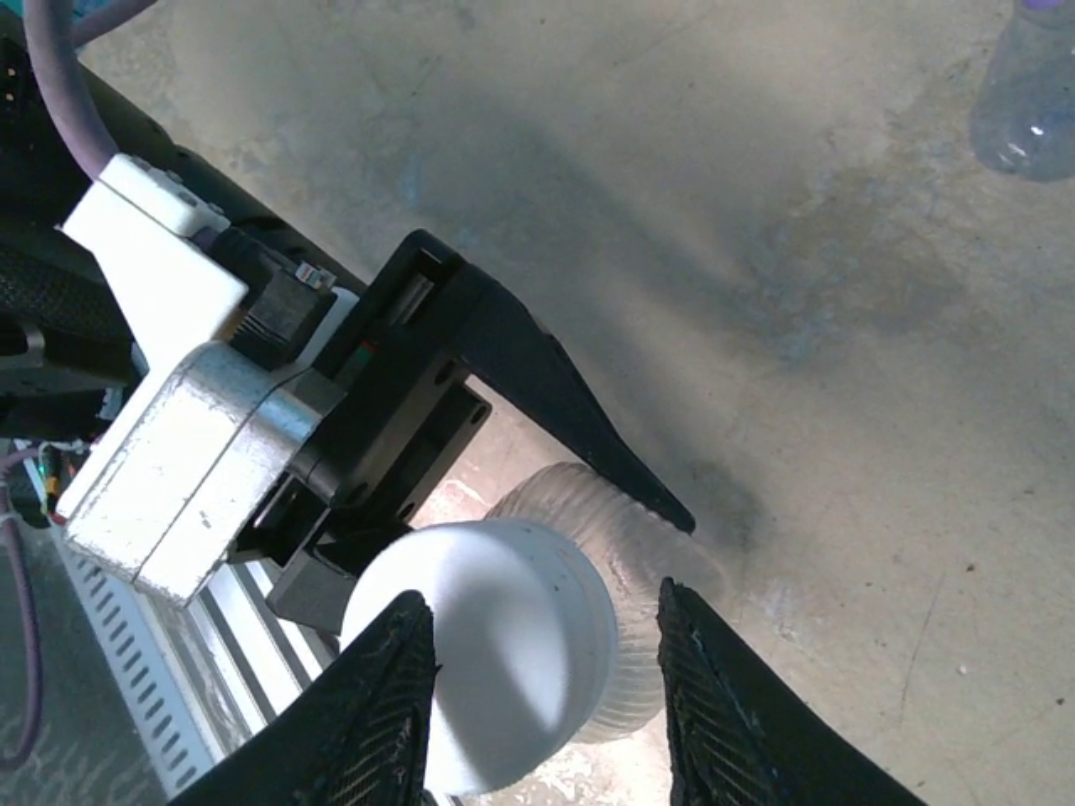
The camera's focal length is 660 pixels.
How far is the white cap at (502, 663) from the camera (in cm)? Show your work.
True size ≈ 3.8 cm
Edge pixels: (425, 529), (554, 753)
Apparent size = sqrt((554 - 425)^2 + (753 - 529)^2) = 258 px
Depth = focal length * true size / apparent size = 660 * 3.8 / 258 = 9.7 cm
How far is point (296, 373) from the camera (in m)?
0.12
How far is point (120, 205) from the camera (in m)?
0.11
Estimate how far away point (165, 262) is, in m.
0.11
